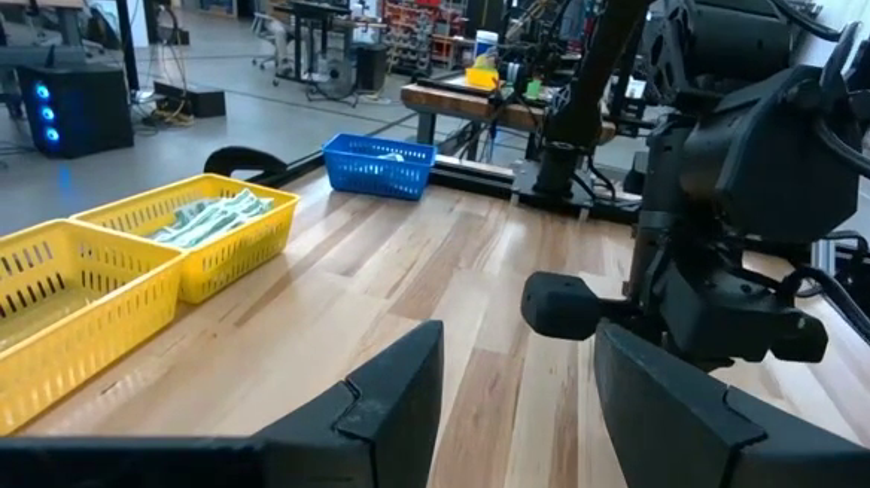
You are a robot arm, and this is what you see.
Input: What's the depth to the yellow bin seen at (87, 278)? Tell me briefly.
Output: Around 14.8 inches.
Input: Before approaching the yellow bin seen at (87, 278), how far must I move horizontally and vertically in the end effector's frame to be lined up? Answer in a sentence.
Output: Shift 12.6 inches to the left and 3.1 inches down.
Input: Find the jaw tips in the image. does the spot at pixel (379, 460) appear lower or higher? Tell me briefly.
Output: The spot at pixel (379, 460) is lower in the image.
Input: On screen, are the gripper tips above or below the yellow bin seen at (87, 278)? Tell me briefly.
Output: In the frame, the gripper tips are below the yellow bin seen at (87, 278).
